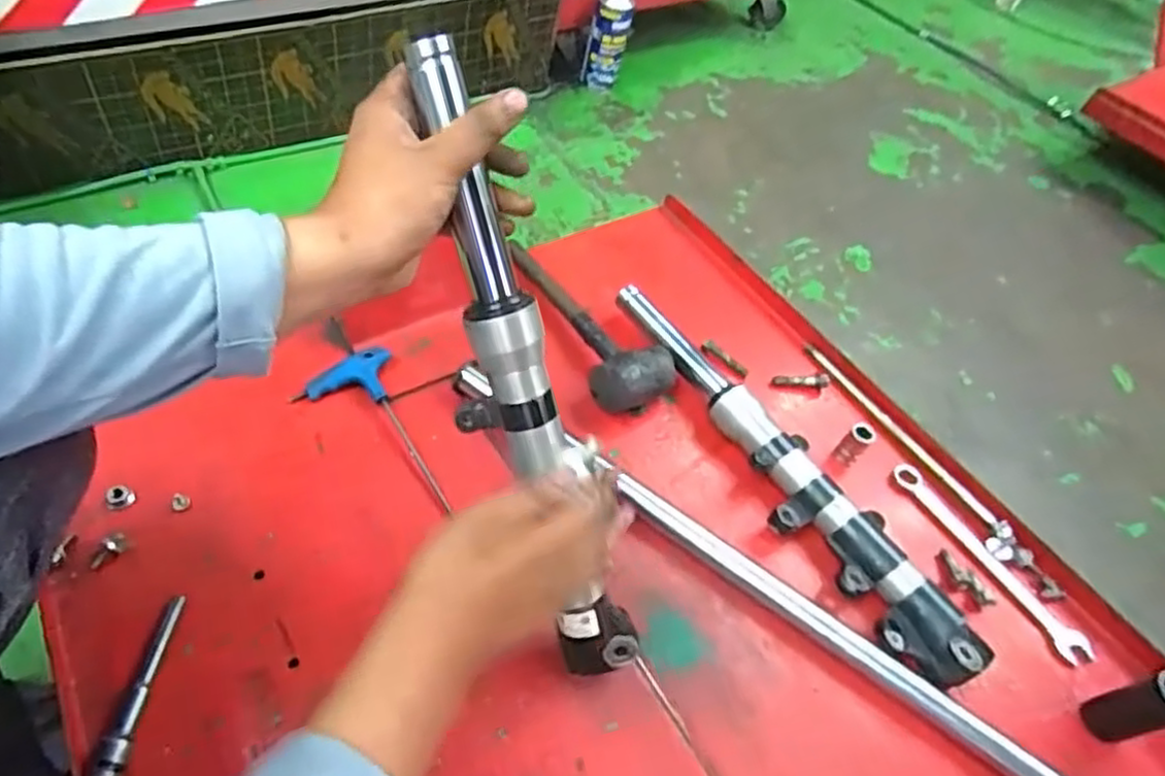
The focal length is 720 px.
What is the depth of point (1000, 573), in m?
0.623
